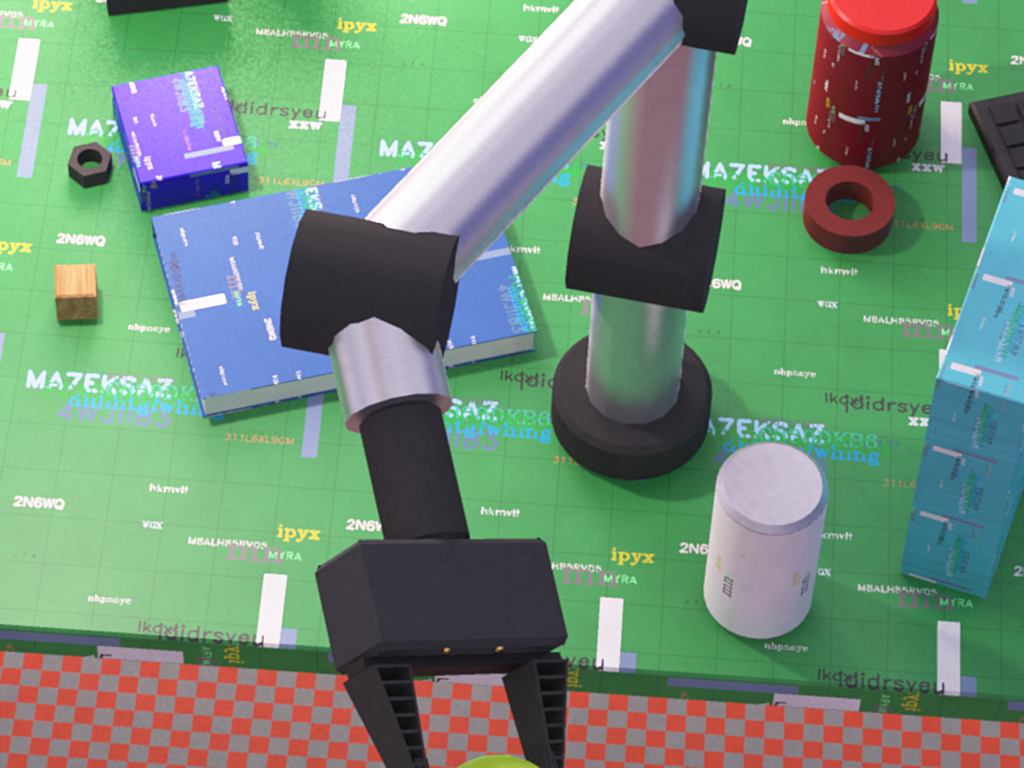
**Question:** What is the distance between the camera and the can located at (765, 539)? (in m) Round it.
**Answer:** 2.4

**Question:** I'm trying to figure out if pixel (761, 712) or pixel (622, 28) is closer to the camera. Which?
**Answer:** pixel (622, 28)

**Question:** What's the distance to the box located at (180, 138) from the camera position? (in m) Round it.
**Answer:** 2.7

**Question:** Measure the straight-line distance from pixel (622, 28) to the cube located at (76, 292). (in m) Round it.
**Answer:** 0.5

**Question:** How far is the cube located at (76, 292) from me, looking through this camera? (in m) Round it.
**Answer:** 2.6

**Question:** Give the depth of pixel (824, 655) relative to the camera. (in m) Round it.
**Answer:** 2.5

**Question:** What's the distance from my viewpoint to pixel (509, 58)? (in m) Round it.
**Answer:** 2.8

